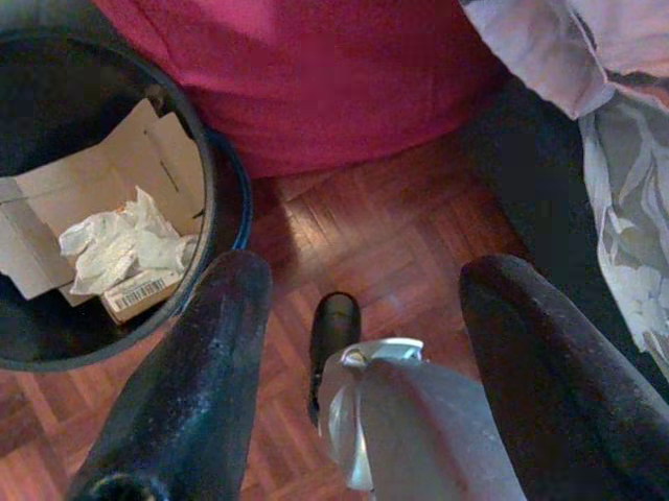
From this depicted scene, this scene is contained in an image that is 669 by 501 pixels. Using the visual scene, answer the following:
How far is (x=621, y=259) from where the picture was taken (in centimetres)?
39.4

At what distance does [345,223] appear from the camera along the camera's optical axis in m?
0.636

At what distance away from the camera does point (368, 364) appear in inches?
10.35

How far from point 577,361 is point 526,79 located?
32.7cm

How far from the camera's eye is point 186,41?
31.2cm

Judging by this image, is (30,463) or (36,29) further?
(30,463)

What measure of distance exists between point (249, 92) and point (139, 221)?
8.66 inches

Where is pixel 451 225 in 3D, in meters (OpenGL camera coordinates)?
(0.179, 0.038, -0.636)

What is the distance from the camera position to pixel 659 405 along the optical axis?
0.057m

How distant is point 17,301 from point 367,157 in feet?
1.458

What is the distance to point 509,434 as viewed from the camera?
3.20 inches

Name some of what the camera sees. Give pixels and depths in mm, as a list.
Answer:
- dark bin (214, 198): 372 mm
- wooden parquet floor (365, 229): 636 mm

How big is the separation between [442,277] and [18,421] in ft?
2.202

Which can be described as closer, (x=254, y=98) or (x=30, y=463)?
(x=254, y=98)

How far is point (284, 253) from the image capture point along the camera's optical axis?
0.633 metres

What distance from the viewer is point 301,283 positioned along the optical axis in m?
0.634

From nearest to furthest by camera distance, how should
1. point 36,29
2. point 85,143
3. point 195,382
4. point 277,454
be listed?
point 195,382 → point 36,29 → point 85,143 → point 277,454

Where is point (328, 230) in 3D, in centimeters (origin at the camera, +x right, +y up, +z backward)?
(-0.7, 3.1, -63.5)
